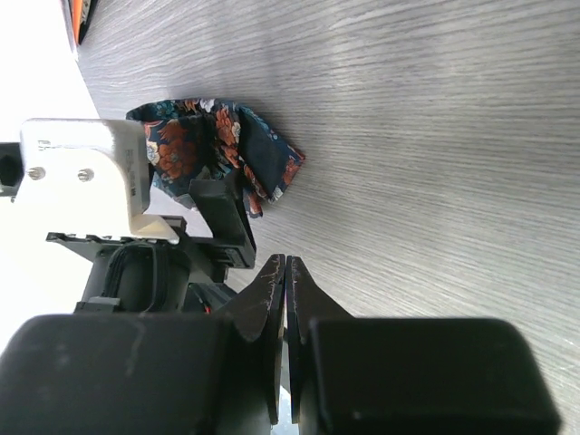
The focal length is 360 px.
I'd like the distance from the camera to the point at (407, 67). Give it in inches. 6 inches, roughly.
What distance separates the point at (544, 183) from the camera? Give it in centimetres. Estimated at 13 centimetres.
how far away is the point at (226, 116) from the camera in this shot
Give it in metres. Roughly 0.27 metres from the viewpoint.
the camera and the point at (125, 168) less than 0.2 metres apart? yes
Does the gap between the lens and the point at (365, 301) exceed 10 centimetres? yes
